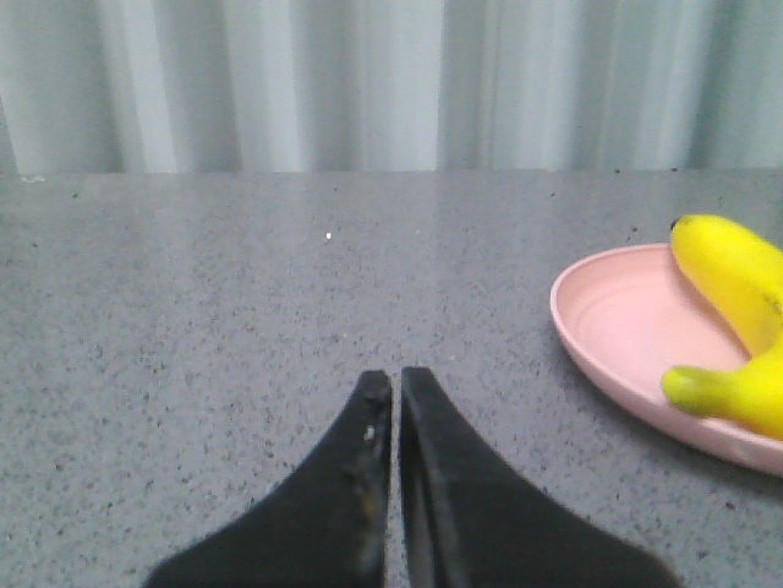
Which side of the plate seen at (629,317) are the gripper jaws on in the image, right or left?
left
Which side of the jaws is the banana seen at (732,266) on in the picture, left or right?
right
